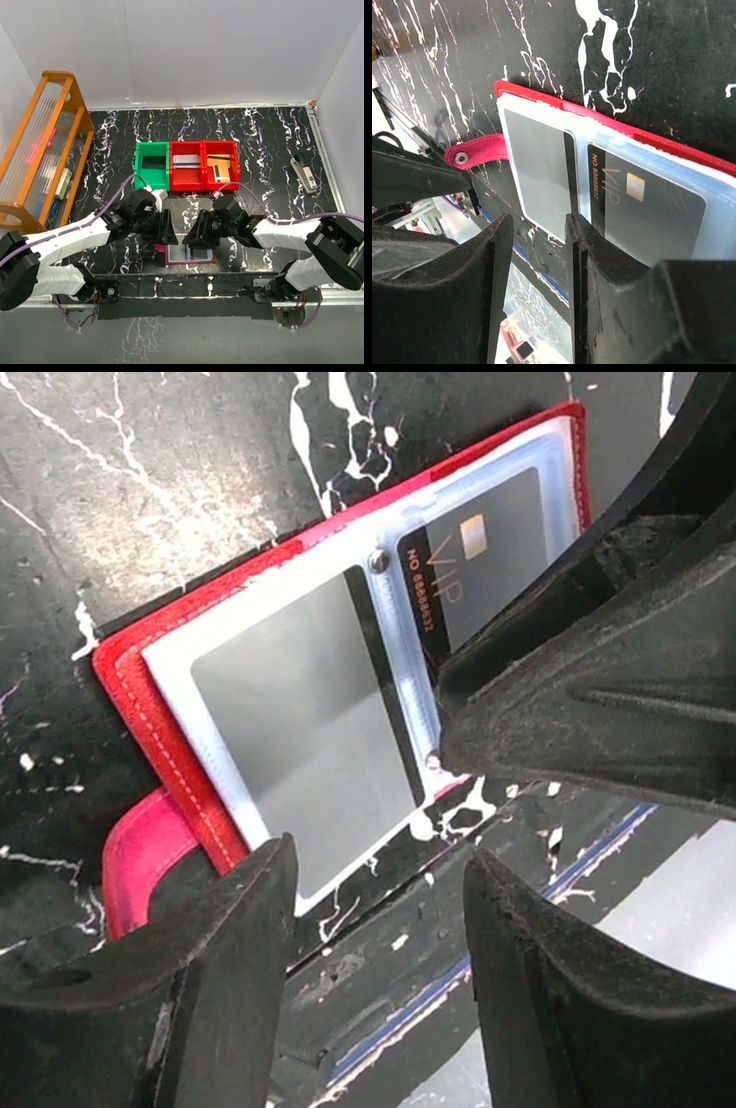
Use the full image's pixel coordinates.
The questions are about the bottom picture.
How far are the tips of the gripper jaws from the grey credit card located at x=305, y=708, in mm? Reply in plain English.

Measured from the fingertips, the grey credit card located at x=305, y=708 is 49 mm away.

How far across, left or right, is the dark credit card marked VIP located at x=490, y=556 from the jaws, in mm? Reply in plain English.

With respect to the gripper tips, the lateral displacement of the dark credit card marked VIP located at x=490, y=556 is 32 mm right.

How far forward is the dark credit card marked VIP located at x=490, y=556, measured from the fingertips along where the gripper points, in mm? Reply in plain English.

In the gripper's forward direction, the gap from the tips to the dark credit card marked VIP located at x=490, y=556 measures 91 mm.

